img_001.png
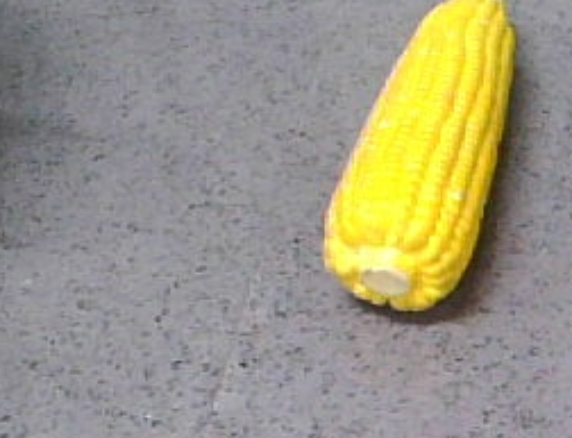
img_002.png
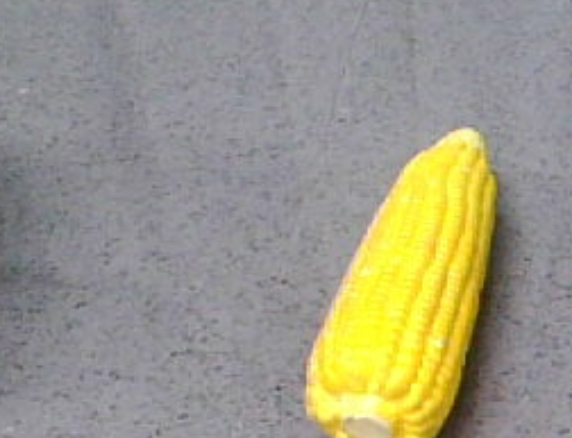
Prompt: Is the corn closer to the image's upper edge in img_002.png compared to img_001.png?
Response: No.

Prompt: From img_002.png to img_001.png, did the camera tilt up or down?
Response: Down.

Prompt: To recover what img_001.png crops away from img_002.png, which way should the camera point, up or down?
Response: Up.

